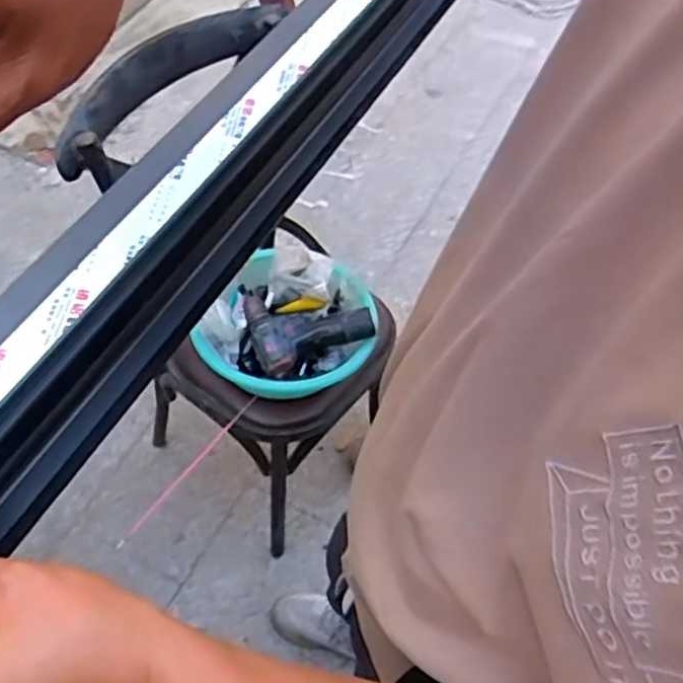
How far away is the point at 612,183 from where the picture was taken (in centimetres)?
27.9

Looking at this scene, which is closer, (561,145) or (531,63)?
(561,145)

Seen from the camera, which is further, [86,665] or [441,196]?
[441,196]

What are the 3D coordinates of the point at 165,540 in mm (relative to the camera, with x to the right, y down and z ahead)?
(-387, 437, 1426)

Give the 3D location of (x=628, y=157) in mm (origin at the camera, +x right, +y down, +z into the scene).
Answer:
(99, -62, 276)

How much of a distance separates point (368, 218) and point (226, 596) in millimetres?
1192

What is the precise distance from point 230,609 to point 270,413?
1.569ft

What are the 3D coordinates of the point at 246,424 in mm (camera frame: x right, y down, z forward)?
(-168, 146, 1170)

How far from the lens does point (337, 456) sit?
1610mm

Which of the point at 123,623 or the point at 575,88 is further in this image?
the point at 575,88

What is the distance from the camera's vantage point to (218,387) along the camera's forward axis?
1170 millimetres

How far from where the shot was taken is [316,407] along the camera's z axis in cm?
120.4

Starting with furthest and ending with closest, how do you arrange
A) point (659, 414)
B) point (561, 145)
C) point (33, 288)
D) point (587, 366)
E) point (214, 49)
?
point (214, 49)
point (33, 288)
point (561, 145)
point (587, 366)
point (659, 414)

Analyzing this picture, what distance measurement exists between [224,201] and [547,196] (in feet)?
0.800

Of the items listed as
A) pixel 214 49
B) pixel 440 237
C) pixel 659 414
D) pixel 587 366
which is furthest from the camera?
pixel 440 237

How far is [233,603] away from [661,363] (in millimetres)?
1296

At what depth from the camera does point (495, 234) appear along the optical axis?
0.359m

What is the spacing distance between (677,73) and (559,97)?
0.070 metres

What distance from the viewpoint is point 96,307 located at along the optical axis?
39.3 cm

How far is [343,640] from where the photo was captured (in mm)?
1271

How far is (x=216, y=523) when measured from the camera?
4.824ft

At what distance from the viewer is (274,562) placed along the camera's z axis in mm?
1434

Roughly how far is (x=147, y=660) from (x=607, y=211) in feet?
0.861
